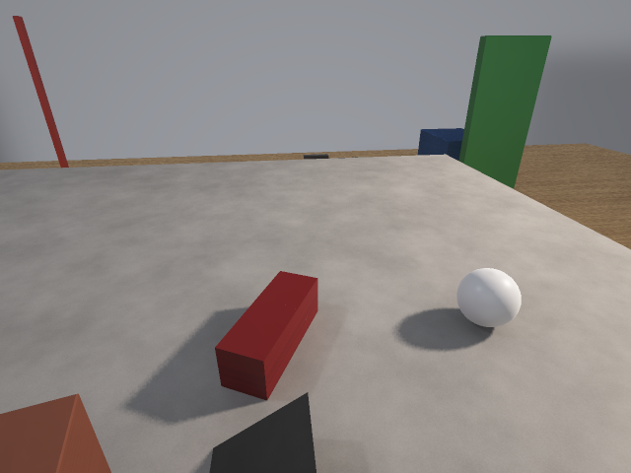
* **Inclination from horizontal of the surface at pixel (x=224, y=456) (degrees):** 35
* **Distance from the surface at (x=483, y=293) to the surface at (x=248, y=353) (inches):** 6.4
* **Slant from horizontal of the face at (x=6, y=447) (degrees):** 0
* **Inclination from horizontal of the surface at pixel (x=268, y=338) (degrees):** 0
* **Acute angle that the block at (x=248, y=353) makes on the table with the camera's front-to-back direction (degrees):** 20
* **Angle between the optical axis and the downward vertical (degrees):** 64
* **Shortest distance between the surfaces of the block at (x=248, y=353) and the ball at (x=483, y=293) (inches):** 4.1
